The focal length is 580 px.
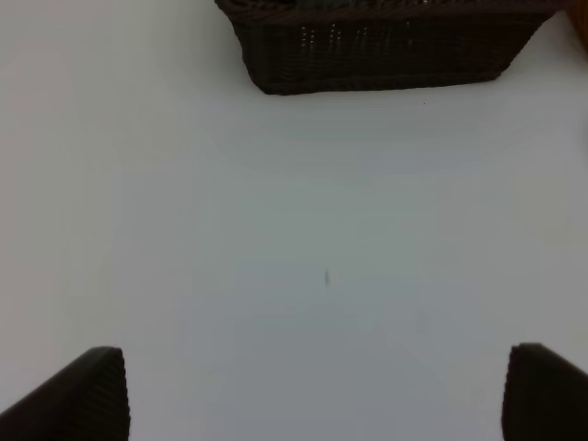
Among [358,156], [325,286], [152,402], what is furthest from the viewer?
[358,156]

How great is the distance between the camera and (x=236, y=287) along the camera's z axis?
16.52 inches

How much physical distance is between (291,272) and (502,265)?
0.528 feet

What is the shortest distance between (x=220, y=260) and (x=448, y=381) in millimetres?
182

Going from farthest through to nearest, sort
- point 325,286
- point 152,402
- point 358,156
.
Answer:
1. point 358,156
2. point 325,286
3. point 152,402

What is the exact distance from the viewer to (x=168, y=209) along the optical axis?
455 mm

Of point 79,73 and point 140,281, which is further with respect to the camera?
point 79,73

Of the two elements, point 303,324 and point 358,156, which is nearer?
point 303,324

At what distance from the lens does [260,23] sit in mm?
445

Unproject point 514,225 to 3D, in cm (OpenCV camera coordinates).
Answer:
(17.6, 0.4, 46.3)

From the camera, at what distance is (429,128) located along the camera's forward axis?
52.0cm

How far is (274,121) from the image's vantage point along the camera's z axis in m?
0.52

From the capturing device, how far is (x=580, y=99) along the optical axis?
21.68 inches

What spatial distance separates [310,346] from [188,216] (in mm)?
142

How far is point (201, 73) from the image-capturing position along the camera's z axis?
54.4cm

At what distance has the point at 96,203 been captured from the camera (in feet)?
1.49

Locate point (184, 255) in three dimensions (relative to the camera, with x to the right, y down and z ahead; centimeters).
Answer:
(-8.2, 2.6, 43.3)

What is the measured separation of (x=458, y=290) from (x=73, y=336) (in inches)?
10.75

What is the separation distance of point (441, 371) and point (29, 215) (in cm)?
32.3

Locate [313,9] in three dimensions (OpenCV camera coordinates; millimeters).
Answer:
(15, -160, 442)

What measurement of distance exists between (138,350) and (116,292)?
0.158 feet

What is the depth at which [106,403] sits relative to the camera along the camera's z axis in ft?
0.36

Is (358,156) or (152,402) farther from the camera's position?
(358,156)
